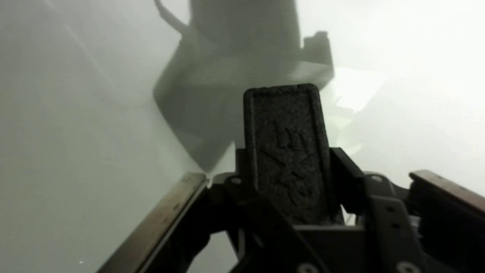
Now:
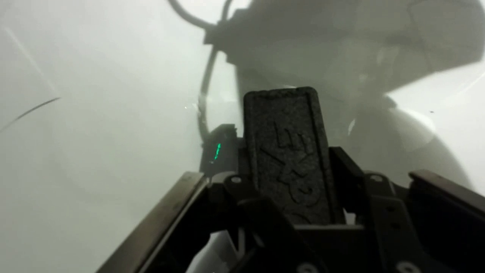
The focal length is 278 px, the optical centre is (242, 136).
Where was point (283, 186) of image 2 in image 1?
moved
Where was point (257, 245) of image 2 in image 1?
on the gripper
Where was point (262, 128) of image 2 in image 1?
moved
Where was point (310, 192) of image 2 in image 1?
moved
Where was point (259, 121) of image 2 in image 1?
moved
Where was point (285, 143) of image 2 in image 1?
moved
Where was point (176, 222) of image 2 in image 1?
on the gripper
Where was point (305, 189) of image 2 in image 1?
moved
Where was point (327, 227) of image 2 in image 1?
on the gripper
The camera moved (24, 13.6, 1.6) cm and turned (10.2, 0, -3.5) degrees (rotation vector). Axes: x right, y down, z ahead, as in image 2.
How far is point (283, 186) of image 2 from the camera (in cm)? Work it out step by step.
In image 1: it moved, so can't triangulate
Depth ≈ 15.2 cm
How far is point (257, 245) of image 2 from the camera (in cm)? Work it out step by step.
In image 1: it moves with the camera, so can't triangulate
Depth ≈ 8.4 cm
